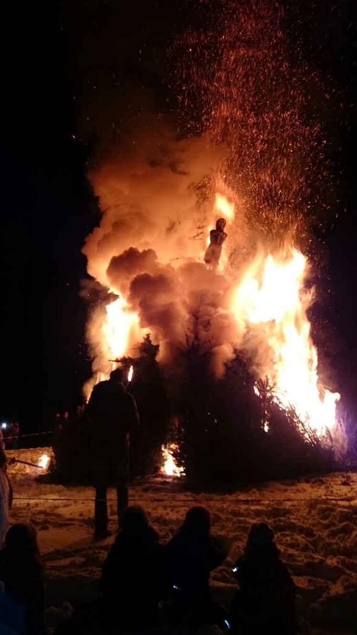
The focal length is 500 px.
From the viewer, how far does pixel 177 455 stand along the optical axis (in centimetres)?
849

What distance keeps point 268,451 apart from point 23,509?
4090mm

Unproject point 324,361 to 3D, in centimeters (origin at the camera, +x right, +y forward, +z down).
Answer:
(710, 2418, 213)

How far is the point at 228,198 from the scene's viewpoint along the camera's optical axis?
50.5 feet

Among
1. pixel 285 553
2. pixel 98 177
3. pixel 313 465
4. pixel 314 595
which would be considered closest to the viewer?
pixel 314 595

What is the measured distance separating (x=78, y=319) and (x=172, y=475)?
96.4ft

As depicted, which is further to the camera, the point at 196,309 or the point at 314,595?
the point at 196,309

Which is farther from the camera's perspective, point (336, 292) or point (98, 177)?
point (336, 292)

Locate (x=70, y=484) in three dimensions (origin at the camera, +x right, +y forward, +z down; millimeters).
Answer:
(-1802, 8361, 2786)

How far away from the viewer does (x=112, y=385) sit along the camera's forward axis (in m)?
5.73

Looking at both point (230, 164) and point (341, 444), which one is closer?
point (341, 444)

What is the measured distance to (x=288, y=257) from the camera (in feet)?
48.5

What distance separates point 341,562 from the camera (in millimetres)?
4460

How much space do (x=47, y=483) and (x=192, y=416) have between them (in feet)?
8.97

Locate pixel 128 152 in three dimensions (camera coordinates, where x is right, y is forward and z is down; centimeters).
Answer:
(-142, 1418, -470)

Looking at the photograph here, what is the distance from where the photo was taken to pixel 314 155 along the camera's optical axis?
1470 centimetres

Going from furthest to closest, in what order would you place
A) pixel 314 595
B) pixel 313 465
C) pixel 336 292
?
pixel 336 292, pixel 313 465, pixel 314 595

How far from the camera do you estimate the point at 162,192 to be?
47.1 ft

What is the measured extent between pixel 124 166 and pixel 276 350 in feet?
22.0

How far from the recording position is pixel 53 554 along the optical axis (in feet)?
15.4

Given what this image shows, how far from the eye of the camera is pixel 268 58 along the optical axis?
38.8ft

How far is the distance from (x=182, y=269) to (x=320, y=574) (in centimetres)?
926

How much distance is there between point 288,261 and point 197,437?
7.80m
